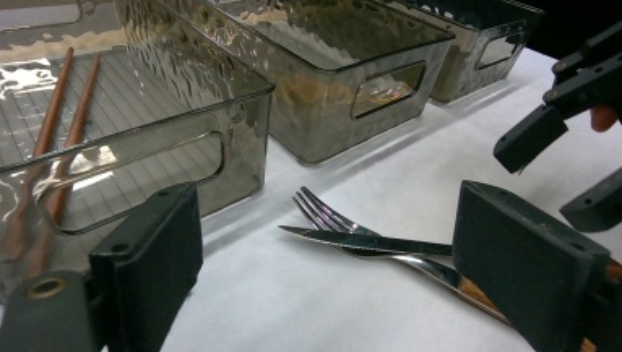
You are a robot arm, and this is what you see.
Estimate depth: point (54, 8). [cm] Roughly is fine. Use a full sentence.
From where the picture was taken, point (54, 8) is about 31 cm away.
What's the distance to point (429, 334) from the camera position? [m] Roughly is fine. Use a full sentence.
The z-distance from the camera to point (429, 334) is 0.18 m.
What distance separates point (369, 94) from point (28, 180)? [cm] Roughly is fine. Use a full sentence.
Point (369, 94) and point (28, 180) are 29 cm apart.
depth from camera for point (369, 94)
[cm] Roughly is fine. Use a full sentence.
The depth of point (369, 94) is 35 cm.
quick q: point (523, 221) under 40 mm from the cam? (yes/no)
no
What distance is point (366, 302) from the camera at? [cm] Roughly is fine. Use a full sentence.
Measured from the camera, point (366, 302) is 19 cm away.
